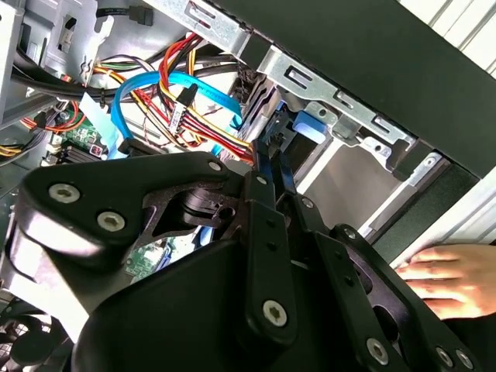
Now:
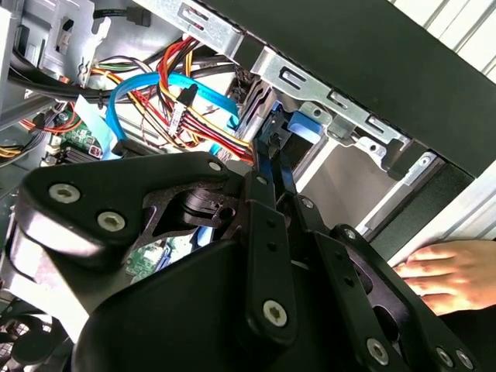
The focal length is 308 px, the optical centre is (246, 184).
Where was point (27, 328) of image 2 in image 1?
[26, 329]
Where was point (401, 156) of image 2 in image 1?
[406, 156]
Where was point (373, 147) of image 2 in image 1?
[378, 147]
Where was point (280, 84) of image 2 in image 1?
[286, 83]
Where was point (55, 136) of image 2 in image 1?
[56, 135]
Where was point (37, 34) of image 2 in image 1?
[39, 32]
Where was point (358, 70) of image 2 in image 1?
[365, 69]
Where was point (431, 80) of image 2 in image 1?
[438, 80]
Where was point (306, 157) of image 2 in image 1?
[310, 157]
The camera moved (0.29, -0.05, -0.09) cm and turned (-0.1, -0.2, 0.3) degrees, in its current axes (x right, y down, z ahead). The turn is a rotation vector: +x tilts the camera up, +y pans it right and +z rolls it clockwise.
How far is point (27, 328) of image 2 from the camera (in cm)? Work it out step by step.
In image 1: (26, 329)
Lens distortion: small
Corrected for the turn = (26, 329) rotated by (0.1, 0.2, -0.3) degrees = (29, 329)
Parallax in x = 29 - 27 = 2 px, too small to triangulate
Depth by eye: about 34.3 cm
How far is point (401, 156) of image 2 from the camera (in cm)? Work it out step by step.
In image 1: (406, 156)
Lens distortion: small
Corrected for the turn = (406, 156) rotated by (0.1, 0.2, -0.3) degrees = (407, 155)
Parallax in x = 407 - 401 = 6 px, too small to triangulate
Depth by eye: about 15.1 cm
